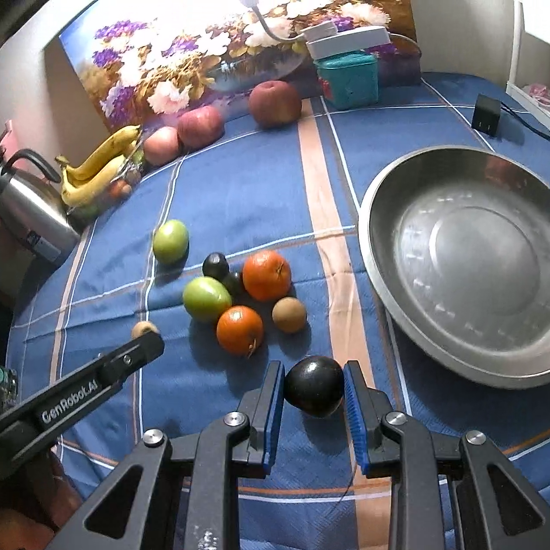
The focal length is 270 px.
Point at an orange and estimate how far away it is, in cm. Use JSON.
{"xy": [267, 270], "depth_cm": 19.9}
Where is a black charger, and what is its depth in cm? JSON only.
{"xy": [487, 109], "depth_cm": 22.7}
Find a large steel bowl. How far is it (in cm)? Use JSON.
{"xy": [476, 257], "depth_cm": 20.0}
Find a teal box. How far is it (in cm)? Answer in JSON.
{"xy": [347, 75], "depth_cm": 27.2}
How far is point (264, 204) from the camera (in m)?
0.268
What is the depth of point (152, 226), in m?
0.305
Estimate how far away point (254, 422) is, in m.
0.078
